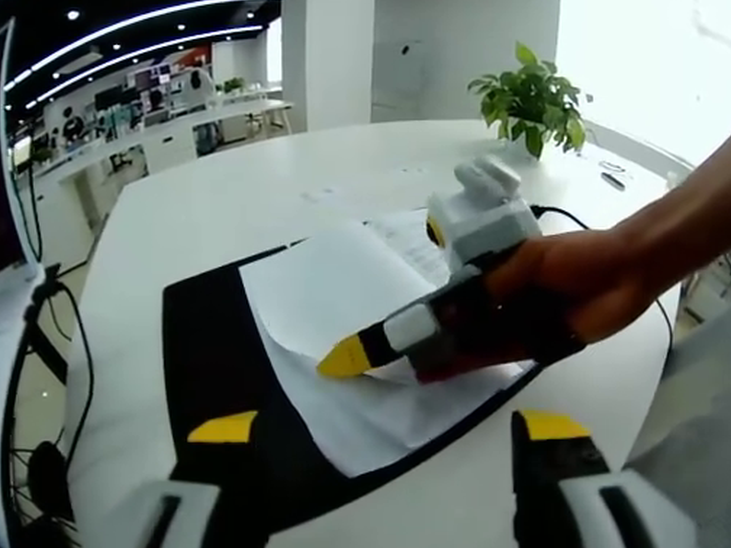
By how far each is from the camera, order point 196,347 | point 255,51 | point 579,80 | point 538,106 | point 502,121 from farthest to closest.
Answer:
point 255,51 > point 579,80 > point 502,121 > point 538,106 > point 196,347

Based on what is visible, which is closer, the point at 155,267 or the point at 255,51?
the point at 155,267

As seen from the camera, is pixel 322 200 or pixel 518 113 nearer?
pixel 322 200

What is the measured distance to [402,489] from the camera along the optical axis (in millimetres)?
173

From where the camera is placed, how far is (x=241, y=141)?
163.48 inches

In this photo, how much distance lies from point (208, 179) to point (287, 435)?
0.689 metres

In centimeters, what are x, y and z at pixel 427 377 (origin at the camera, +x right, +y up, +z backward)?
(4.5, -7.6, -21.3)

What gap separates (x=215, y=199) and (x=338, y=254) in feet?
1.164

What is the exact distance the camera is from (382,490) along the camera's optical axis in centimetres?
17.3

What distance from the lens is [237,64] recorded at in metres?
5.268

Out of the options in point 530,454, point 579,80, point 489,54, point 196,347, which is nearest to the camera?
point 530,454

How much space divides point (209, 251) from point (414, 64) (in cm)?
331.6

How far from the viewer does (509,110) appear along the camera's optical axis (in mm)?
757

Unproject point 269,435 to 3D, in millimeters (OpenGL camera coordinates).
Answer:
(-77, -124, -205)

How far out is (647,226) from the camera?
0.119m

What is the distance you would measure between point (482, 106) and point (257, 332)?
3.278ft

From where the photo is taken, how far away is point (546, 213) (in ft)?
1.671

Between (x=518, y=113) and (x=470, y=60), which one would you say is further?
(x=470, y=60)

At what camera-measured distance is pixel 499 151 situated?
88.4cm

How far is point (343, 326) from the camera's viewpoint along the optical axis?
29.4 cm

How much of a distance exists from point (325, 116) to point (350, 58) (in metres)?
0.646

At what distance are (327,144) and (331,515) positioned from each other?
0.921m

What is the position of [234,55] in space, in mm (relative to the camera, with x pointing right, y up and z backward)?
(-3058, 4883, -5123)
